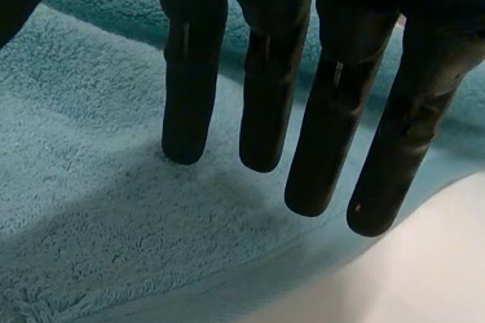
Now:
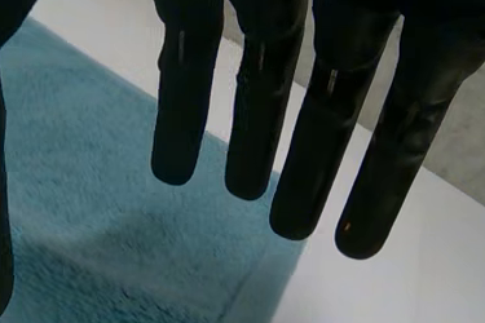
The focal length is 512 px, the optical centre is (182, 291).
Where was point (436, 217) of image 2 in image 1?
out of view
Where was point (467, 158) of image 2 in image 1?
out of view
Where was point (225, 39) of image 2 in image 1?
hidden
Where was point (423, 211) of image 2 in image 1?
out of view
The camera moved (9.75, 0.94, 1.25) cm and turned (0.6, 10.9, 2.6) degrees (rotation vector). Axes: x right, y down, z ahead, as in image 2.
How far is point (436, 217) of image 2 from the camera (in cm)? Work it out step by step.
Match in image 1: out of view, so can't triangulate
Estimated depth ≈ 47.2 cm
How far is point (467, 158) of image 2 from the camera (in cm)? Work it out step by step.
Match in image 1: out of view, so can't triangulate
Estimated depth ≈ 59.1 cm
